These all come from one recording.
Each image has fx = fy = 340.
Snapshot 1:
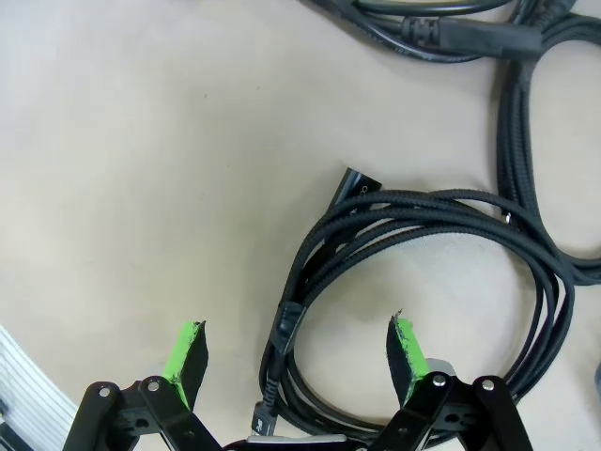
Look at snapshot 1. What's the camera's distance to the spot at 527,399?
18.1 centimetres.
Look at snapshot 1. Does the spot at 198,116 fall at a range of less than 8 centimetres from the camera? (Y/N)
N.
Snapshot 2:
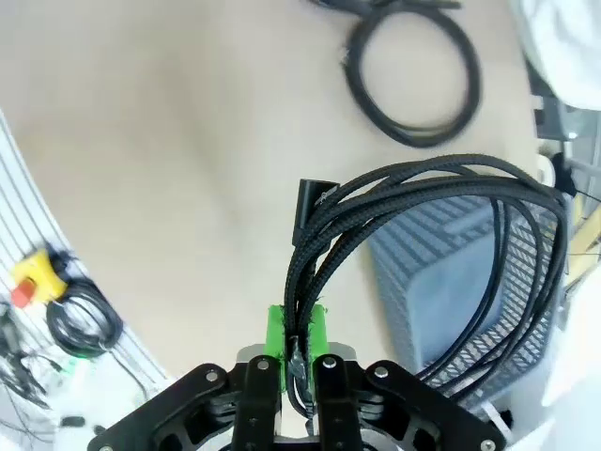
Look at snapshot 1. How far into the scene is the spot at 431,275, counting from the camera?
16.3 centimetres.
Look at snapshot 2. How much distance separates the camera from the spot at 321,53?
29.6 centimetres.
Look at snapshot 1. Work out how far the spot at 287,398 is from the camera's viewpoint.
17.7 centimetres.
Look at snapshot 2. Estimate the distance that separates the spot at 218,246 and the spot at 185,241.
3.6 centimetres.
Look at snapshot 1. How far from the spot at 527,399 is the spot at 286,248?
20.0 centimetres.
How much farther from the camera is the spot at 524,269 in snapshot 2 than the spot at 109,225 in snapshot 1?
23.4 centimetres.
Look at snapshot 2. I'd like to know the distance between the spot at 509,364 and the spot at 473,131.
36.1 centimetres.
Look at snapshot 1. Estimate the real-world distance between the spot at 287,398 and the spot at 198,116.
15.8 centimetres.
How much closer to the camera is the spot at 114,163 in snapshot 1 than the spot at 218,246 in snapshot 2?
19.6 centimetres.
